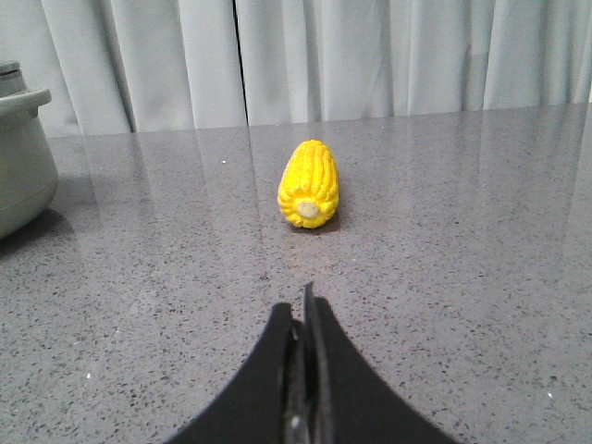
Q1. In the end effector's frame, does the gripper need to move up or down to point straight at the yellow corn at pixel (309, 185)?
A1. Down.

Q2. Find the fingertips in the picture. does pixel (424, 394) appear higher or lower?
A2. Lower.

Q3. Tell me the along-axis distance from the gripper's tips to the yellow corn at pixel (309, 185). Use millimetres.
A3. 249 mm.

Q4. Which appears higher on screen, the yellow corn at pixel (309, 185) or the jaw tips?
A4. The yellow corn at pixel (309, 185).

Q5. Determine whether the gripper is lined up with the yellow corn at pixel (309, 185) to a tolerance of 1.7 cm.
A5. no

